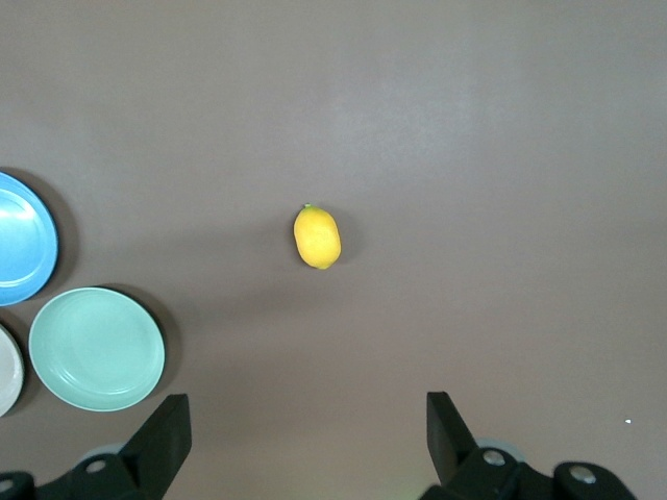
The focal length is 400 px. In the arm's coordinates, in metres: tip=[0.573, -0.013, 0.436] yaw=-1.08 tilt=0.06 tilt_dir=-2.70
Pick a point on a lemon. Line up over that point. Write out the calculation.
Lemon: pixel (316, 229)
Where the gripper would land: (325, 244)
Gap right in the image ≈ -0.013 m
Gap up in the image ≈ 0.020 m
Image right, in the arm's axes = (cos(yaw), sin(yaw)) = (cos(-1.08), sin(-1.08)) = (0.471, -0.882)
Image up, in the arm's axes = (-sin(yaw), cos(yaw)) = (0.882, 0.471)
Move = gap right · image right + gap up · image up = -0.013 · (0.471, -0.882) + 0.020 · (0.882, 0.471) = (0.012, 0.021) m
New position = tip + move = (0.573, -0.013) + (0.012, 0.021) = (0.585, 0.008) m
Length of the move = √(0.012² + 0.021²) = 0.024 m
Lined up before the move (within 0.02 m)? 0.024 ≥ 0.02, so no
